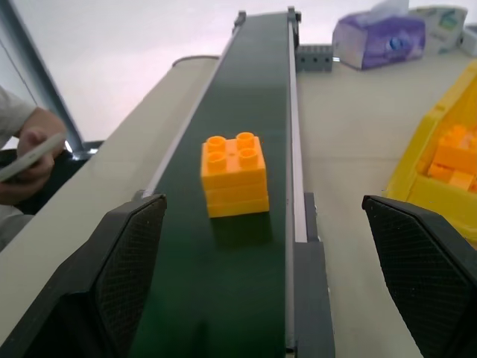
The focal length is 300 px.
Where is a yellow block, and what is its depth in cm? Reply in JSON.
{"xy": [233, 174], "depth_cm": 14.5}
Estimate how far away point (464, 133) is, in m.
0.236
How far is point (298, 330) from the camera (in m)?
0.108
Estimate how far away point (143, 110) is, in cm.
46.2
